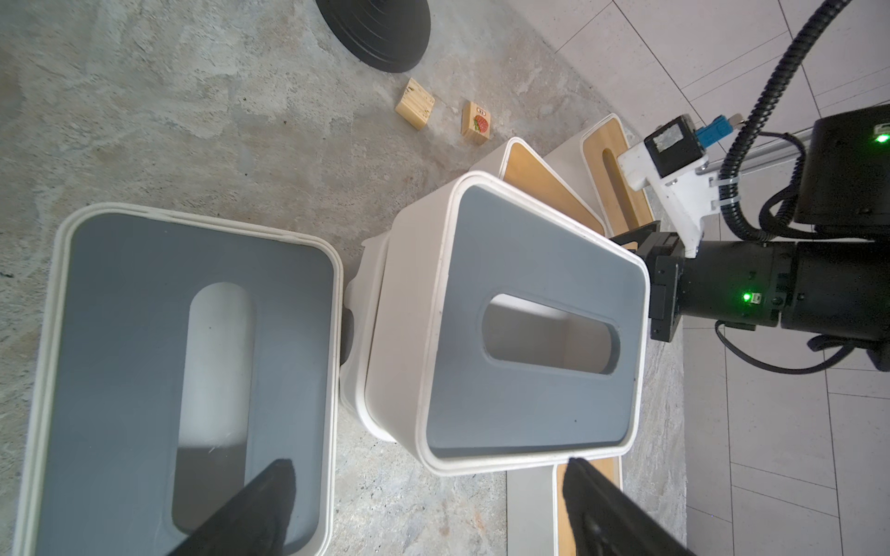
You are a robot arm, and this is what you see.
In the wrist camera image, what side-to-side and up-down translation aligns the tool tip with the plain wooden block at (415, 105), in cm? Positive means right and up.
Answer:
[-1.6, +10.3]
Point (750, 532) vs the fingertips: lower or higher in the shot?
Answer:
lower
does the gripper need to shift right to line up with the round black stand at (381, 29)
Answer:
no
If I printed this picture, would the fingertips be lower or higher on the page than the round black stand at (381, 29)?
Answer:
lower
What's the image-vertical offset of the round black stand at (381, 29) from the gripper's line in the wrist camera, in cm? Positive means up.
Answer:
+15.8
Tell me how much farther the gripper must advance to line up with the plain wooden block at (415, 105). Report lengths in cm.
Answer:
26.9
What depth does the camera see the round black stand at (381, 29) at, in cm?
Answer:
27.5
